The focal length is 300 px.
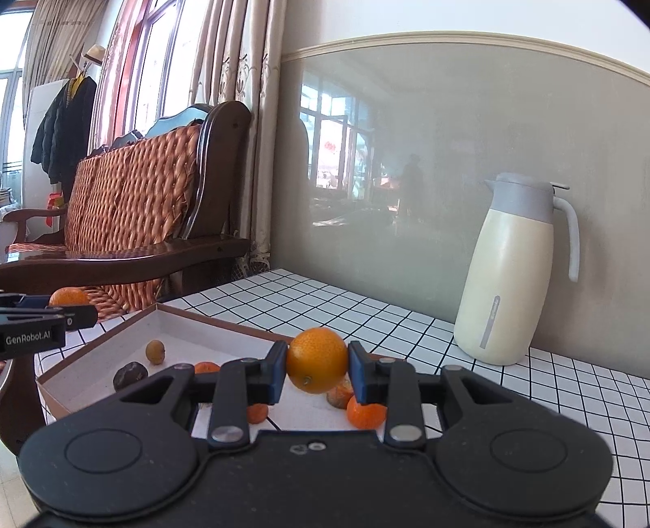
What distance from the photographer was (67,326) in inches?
6.07

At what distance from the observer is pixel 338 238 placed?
0.67 metres

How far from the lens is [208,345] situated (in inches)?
14.42

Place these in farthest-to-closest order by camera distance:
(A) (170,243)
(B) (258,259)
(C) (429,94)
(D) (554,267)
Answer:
(B) (258,259) > (A) (170,243) > (C) (429,94) > (D) (554,267)

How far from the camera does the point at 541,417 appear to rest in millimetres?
52

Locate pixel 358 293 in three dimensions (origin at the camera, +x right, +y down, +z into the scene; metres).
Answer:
(0.088, 0.038, 0.659)

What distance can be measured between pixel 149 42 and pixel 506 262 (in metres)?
2.29

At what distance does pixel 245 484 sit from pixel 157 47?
7.206ft

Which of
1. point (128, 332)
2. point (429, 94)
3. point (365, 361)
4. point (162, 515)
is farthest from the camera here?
point (429, 94)

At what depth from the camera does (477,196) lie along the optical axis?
18.81 inches

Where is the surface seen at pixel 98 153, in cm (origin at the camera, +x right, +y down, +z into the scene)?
(-122.3, -68.4, 126.3)

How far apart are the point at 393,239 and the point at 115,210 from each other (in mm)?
921

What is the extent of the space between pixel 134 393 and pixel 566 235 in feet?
1.92

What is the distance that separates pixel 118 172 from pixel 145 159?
0.27 meters

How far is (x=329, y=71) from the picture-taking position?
23.13 inches

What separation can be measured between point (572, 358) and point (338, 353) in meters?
0.52

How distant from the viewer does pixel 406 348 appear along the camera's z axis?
0.43 m

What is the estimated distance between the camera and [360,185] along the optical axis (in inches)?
24.05

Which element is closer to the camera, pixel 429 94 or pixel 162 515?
pixel 162 515

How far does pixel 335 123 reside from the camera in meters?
0.61

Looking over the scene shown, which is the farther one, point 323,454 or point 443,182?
point 443,182

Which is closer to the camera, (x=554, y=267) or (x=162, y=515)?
(x=162, y=515)

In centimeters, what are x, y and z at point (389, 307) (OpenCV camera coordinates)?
(13.6, 5.9, 56.4)
